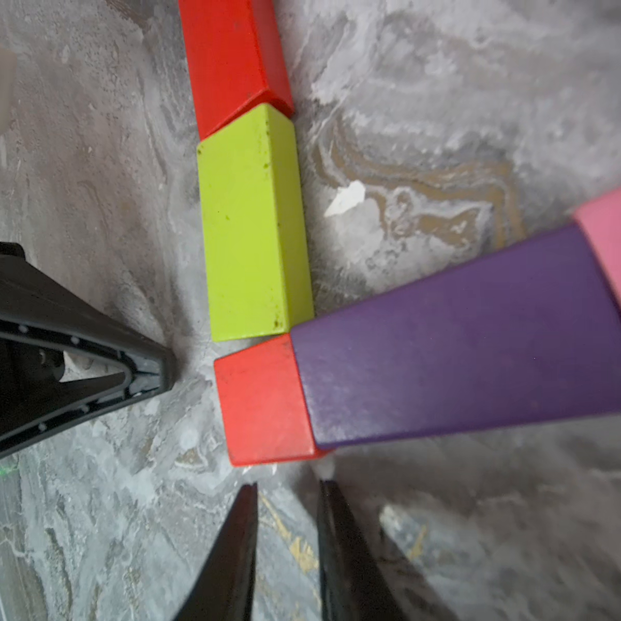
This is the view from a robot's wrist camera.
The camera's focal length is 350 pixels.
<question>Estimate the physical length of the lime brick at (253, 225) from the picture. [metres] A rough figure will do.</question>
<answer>0.06 m</answer>
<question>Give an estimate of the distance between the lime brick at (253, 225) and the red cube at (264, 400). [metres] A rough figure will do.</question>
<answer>0.04 m</answer>
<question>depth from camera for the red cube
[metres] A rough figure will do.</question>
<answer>0.09 m</answer>
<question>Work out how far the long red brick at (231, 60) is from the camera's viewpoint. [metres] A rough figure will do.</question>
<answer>0.10 m</answer>
